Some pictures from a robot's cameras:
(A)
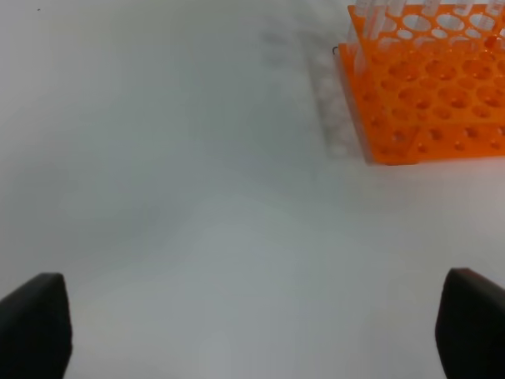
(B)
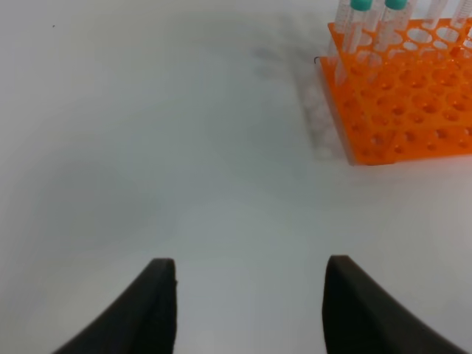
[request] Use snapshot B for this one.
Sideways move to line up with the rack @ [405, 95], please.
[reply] right: 138 millimetres
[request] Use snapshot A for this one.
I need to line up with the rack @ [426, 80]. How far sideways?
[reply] right: 138 millimetres
